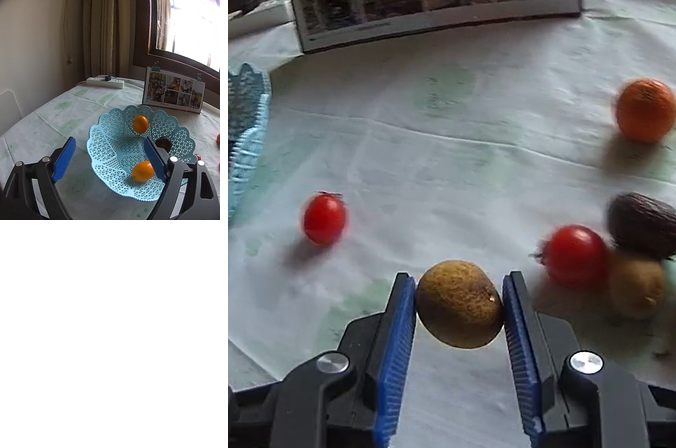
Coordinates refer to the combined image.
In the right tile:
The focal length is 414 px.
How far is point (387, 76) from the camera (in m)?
0.333
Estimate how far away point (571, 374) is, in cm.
7.3
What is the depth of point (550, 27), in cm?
33.9
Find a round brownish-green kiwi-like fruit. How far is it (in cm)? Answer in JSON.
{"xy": [460, 304], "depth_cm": 11.0}
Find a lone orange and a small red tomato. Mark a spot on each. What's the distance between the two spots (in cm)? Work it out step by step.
Lone orange: pixel (646, 110), depth ≈ 20.8 cm
Small red tomato: pixel (324, 217), depth ≈ 20.9 cm
Offset across the image ≈ 18.3 cm
Depth offset = 20.9 − 20.8 = 0.1 cm
Distance = √(offset across the image² + depth offset²) = √(18.3² + 0.1²) = 18.3 cm
